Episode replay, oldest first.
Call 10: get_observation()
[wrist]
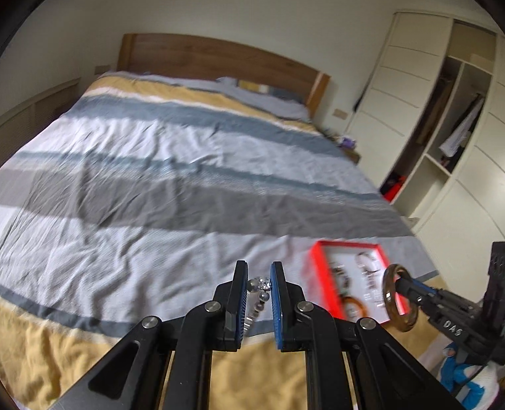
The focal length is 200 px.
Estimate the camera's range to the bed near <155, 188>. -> 0.433 meters
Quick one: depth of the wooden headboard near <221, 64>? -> 1.361 meters
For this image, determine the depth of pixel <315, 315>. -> 0.069 meters
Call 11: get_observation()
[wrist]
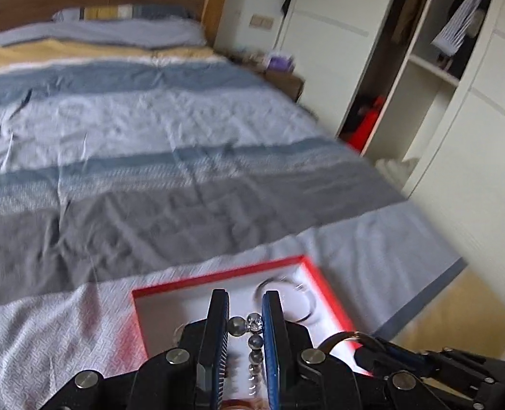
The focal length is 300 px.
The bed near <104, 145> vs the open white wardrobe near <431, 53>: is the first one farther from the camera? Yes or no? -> no
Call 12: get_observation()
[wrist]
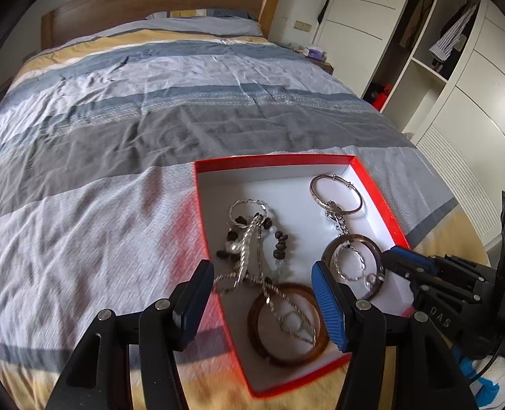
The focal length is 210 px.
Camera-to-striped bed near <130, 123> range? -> 0.277 meters
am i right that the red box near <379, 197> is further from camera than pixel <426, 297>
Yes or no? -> yes
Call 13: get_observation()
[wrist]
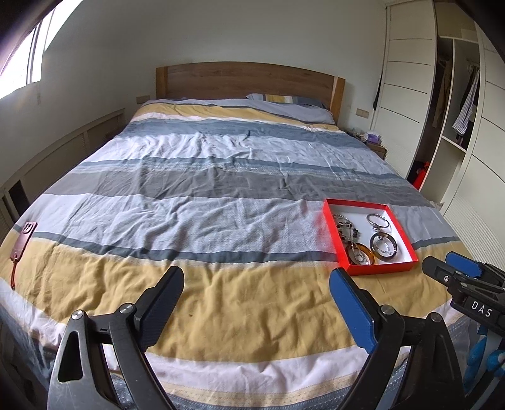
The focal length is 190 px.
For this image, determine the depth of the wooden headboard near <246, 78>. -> 1.486 meters
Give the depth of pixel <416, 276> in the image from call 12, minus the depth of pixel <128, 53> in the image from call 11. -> -0.897 meters
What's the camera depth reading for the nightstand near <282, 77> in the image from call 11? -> 1.642 meters
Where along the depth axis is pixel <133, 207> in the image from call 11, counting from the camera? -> 0.396 meters
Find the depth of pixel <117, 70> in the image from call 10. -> 1.147 meters
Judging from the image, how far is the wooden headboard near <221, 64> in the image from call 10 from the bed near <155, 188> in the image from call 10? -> 1.445 meters
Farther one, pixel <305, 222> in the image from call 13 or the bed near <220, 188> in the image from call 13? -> the bed near <220, 188> in the image from call 13
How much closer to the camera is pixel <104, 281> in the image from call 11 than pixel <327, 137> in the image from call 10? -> 1.534 meters
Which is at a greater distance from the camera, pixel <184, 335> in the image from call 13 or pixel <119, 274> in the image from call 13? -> pixel <119, 274> in the image from call 13
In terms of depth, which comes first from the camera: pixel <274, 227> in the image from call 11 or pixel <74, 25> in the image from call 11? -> pixel <274, 227> in the image from call 11
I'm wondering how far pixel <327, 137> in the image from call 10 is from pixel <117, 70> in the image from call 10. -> 2.044 meters
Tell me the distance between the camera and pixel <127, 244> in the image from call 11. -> 0.345 meters
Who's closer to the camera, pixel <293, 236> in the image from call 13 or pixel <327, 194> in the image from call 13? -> pixel <293, 236> in the image from call 13
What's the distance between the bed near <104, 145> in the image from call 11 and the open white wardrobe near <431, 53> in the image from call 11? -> 1.443 meters
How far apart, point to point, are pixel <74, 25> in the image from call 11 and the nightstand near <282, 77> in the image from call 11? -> 1.174 meters
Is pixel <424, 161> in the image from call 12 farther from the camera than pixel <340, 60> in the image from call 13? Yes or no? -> no
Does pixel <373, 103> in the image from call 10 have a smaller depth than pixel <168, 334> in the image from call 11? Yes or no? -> no
